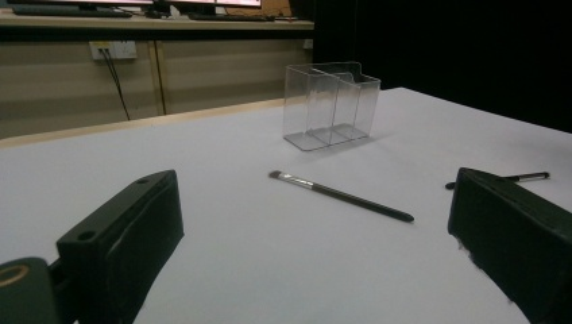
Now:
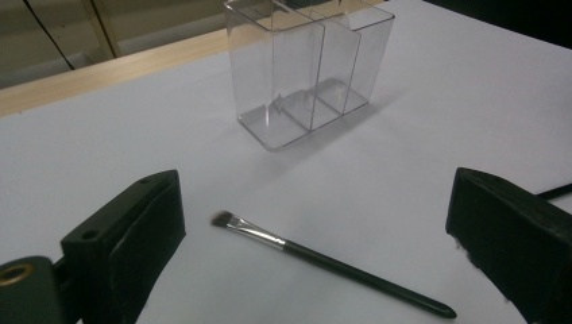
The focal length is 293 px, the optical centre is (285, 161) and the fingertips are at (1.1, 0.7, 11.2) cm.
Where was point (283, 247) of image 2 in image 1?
[312, 187]
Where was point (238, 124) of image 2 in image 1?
[282, 139]
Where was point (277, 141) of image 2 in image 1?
[308, 147]
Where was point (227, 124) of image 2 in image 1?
[274, 139]
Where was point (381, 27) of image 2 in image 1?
[373, 84]
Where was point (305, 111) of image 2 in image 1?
[326, 136]
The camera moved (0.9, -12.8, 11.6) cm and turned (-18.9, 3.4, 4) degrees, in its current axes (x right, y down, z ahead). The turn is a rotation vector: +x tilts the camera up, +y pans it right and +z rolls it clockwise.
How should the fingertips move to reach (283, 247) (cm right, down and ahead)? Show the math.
Match in image 1: (312, 187)
Lens distortion: small
Corrected for the turn = (312, 187) rotated by (18.9, -3.4, -4) degrees = (293, 88)
Parallax in y = 88 − 247 = -159 px
Pixels from centre = 88 − 161 = -73 px
Depth = (focal length × move down − pixels from centre × move ahead) ÷ parallax = (293 × (-12.8) − (-73) × 11.6) ÷ (-159) = (-3750.4 − (-846.8)) ÷ (-159) = -2903.6 ÷ (-159) = 18.3 cm
Right of the camera = (x − centre x) × depth ÷ focal length = (283 − 285) × 18.3 ÷ 293 = -0.1 cm
Down from the camera = (y − centre y) × depth ÷ focal length = (247 − 161) × 18.3 ÷ 293 = 5.4 cm
Offset = (right, down, depth) − fingertips = (-0.1, 5.4, 18.3) − (1.1, 0.7, 11.2) = (-1.2, 4.7, 7.1) cm
Is that point where the fingertips would close? no
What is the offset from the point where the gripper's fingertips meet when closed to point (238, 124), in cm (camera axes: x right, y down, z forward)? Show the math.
Match in image 1: (282, 139)
Lens distortion: small
Corrected for the turn = (282, 139) rotated by (18.9, -3.4, -4) degrees = (258, 36)
Parallax in y = 36 − 124 = -88 px
Pixels from centre = 36 − 161 = -125 px
Depth = (focal length × move down − pixels from centre × move ahead) ÷ parallax = (293 × (-12.8) − (-125) × 11.6) ÷ (-88) = (-3750.4 − (-1450)) ÷ (-88) = -2300.4 ÷ (-88) = 26.1 cm
Right of the camera = (x − centre x) × depth ÷ focal length = (238 − 285) × 26.1 ÷ 293 = -4.2 cm
Down from the camera = (y − centre y) × depth ÷ focal length = (124 − 161) × 26.1 ÷ 293 = -3.3 cm
Offset = (right, down, depth) − fingertips = (-4.2, -3.3, 26.1) − (1.1, 0.7, 11.2) = (-5.3, -4.0, 14.9) cm
Is that point where the fingertips would close? no
